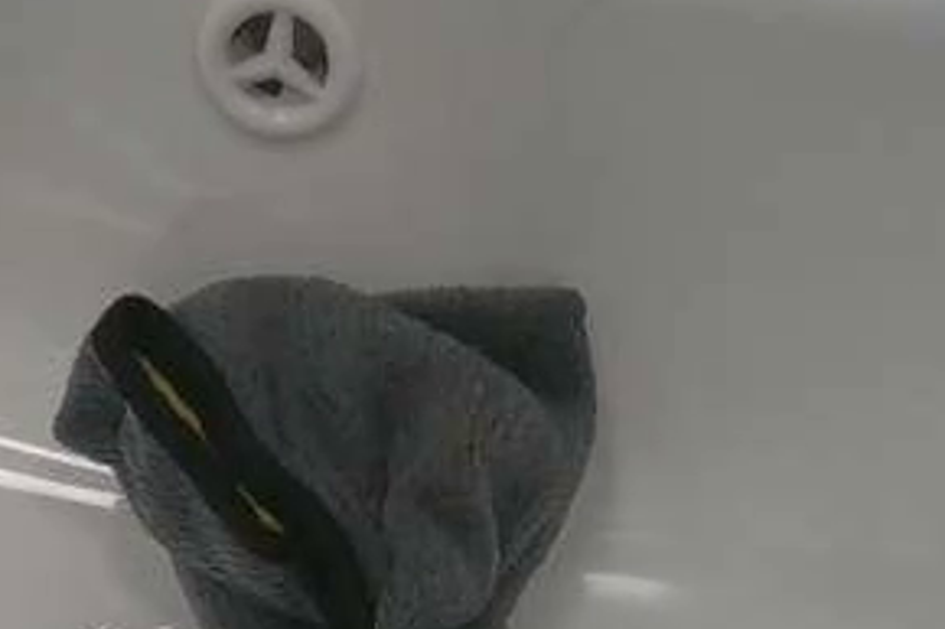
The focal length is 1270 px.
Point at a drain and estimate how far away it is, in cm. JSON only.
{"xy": [281, 70], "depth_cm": 22.3}
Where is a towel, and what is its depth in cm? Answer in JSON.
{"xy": [353, 467], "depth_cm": 19.4}
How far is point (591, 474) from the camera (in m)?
0.243
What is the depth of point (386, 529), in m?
0.187
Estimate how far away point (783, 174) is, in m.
0.214
